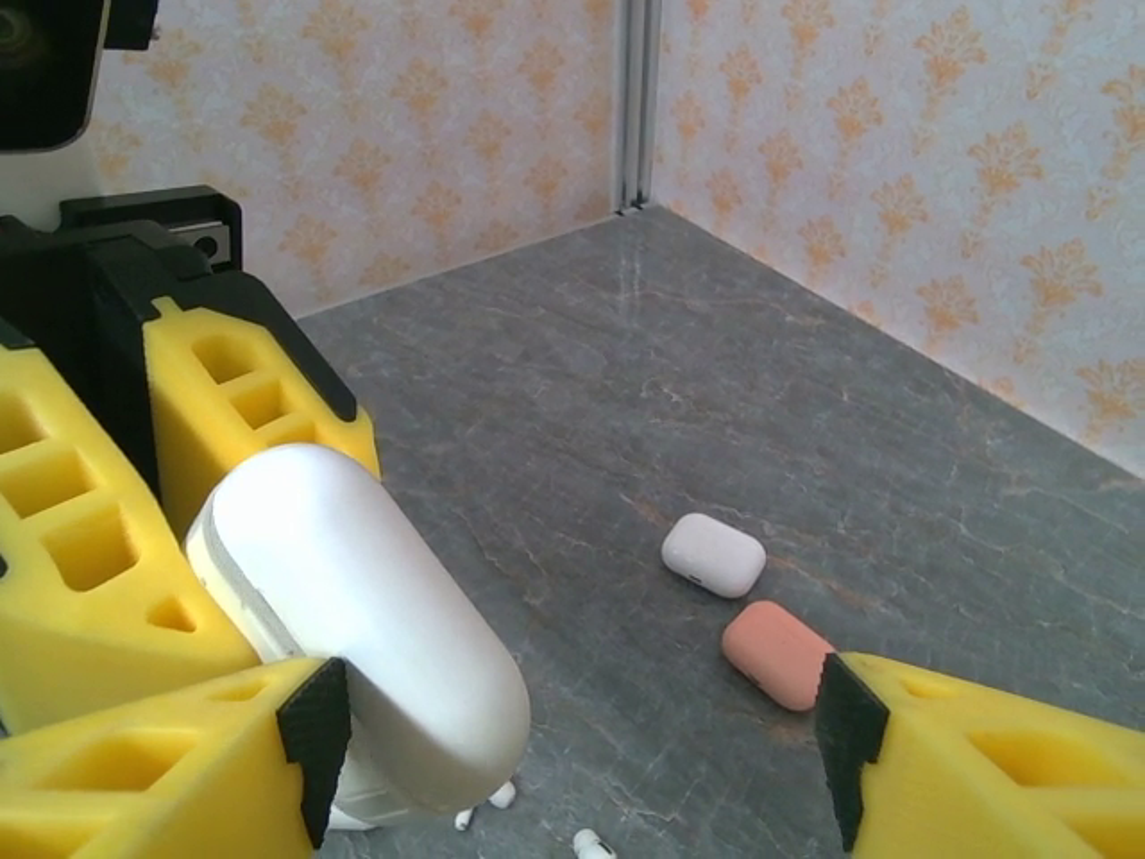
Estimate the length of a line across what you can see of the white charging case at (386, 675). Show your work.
Real size: about 5.9 cm
Endpoints: (265, 452), (459, 809)
Apparent size = sqrt((459 - 265)^2 + (809 - 452)^2) = 406 px
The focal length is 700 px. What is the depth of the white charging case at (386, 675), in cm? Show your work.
Distance from the camera = focal length * real size / apparent size = 700 * 5.9 / 406 = 10.2 cm
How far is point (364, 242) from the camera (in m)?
0.753
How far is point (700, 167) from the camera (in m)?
0.800
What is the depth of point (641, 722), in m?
0.366
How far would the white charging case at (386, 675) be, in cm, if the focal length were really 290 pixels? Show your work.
Distance from the camera = focal length * real size / apparent size = 290 * 5.9 / 406 = 4.2 cm
